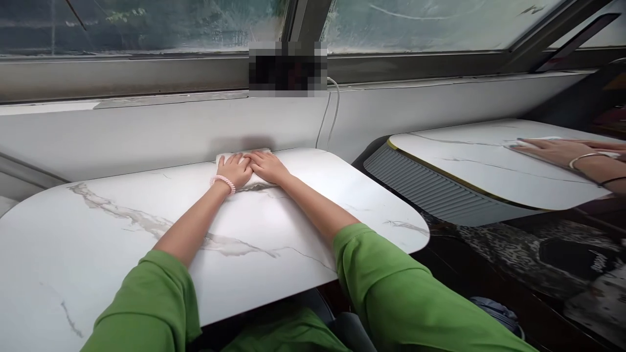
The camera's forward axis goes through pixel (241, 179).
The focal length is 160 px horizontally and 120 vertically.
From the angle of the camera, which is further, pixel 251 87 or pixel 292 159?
pixel 292 159

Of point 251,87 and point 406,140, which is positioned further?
point 406,140

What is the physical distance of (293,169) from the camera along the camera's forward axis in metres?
0.445

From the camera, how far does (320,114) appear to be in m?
0.438

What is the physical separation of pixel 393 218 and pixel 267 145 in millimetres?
375

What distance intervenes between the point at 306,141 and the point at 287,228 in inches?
15.78

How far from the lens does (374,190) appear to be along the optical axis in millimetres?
374

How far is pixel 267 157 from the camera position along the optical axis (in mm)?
401

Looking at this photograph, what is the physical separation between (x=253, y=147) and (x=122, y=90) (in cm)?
36.2

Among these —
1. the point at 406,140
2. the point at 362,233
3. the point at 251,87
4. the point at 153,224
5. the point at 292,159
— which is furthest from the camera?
the point at 406,140

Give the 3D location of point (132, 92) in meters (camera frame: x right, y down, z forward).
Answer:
(-0.255, -0.271, 0.366)

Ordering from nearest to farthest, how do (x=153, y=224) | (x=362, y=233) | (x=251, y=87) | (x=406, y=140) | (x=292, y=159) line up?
1. (x=362, y=233)
2. (x=153, y=224)
3. (x=251, y=87)
4. (x=292, y=159)
5. (x=406, y=140)

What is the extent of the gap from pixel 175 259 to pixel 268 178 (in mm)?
249

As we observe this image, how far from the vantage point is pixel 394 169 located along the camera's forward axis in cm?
54.7

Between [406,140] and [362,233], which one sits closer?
[362,233]

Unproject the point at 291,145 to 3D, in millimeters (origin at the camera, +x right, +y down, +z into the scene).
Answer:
(166, -153, 525)

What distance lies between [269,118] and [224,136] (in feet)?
0.439

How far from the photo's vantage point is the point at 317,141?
538 mm

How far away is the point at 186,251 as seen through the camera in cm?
21.8

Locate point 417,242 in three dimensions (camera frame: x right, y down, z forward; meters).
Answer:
(0.320, 0.152, 0.285)

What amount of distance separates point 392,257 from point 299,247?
12.3cm

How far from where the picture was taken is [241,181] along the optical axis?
1.137 ft

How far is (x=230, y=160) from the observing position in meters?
0.405
